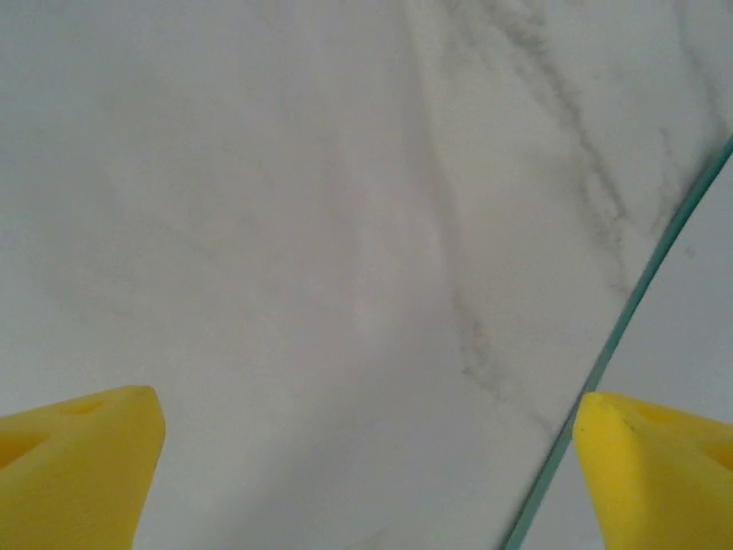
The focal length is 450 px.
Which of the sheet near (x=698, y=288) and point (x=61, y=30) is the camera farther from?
The sheet near (x=698, y=288)
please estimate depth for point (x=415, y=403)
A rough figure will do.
0.17 m
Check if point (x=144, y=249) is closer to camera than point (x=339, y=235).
Yes
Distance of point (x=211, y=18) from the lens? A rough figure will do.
0.15 m
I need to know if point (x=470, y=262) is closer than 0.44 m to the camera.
Yes
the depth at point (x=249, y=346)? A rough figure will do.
0.15 m
